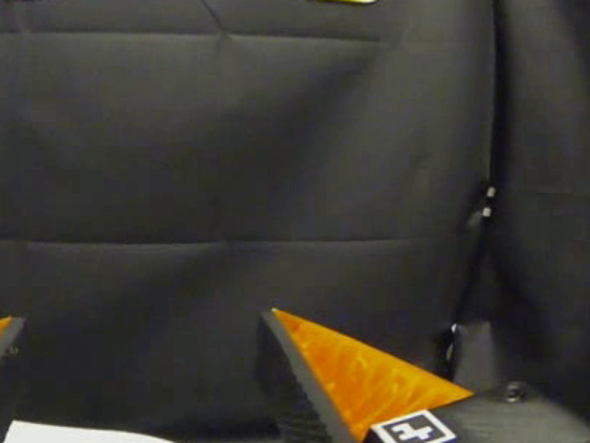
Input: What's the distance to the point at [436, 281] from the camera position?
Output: 0.962 m
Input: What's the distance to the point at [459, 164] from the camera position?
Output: 0.886 m
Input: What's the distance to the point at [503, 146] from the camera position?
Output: 0.878 m
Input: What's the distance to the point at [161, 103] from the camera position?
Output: 0.702 m
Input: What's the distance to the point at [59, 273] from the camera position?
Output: 0.746 m
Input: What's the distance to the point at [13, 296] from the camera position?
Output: 0.736 m
